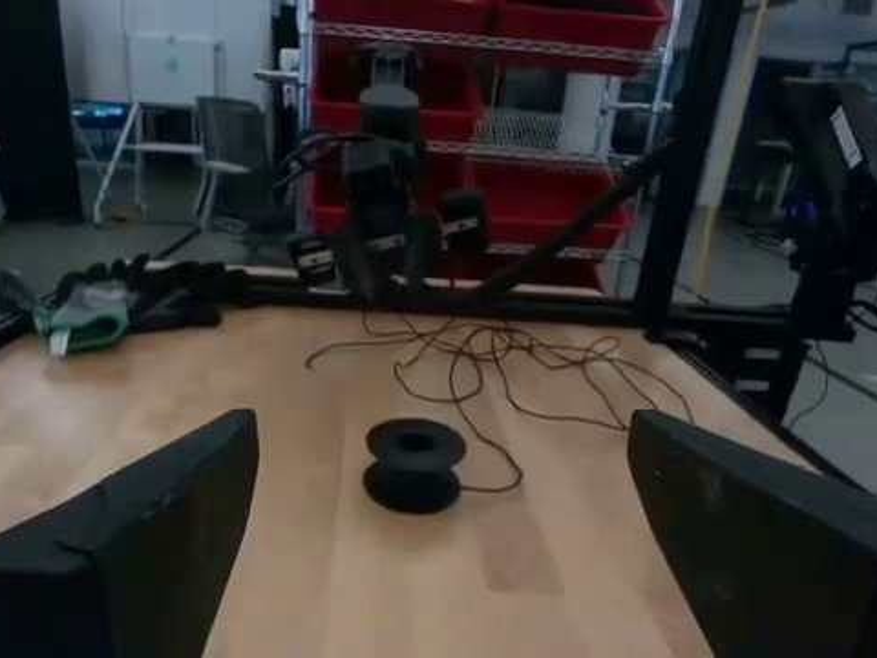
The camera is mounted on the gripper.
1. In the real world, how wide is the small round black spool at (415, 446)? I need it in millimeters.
51
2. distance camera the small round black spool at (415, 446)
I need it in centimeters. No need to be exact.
41
